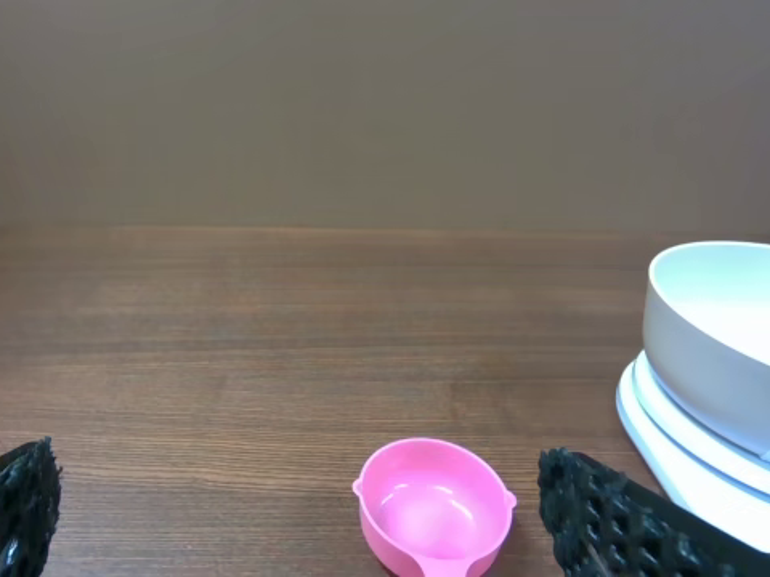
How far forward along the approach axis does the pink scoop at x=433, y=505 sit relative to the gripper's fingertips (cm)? Roughly 12.6 centimeters ahead of the tips.
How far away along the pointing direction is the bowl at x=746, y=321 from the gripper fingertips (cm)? That'd be 22.5 centimeters.
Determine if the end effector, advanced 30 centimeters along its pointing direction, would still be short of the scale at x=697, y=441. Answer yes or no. No
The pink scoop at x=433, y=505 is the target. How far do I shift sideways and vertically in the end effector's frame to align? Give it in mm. Move 65 millimeters to the right and 152 millimeters down.
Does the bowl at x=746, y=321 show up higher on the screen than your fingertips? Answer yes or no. Yes.
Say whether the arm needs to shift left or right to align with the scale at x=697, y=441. Right.
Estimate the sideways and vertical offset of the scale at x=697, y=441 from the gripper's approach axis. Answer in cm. The alignment correction needed for the scale at x=697, y=441 in gripper coordinates is 20.9 centimeters to the right and 12.5 centimeters down.
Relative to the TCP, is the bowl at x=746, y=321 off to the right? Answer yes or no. Yes
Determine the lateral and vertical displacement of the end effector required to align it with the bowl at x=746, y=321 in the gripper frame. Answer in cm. To center the bowl at x=746, y=321 on the tool axis, the gripper moves 28.6 centimeters to the right and 9.6 centimeters down.
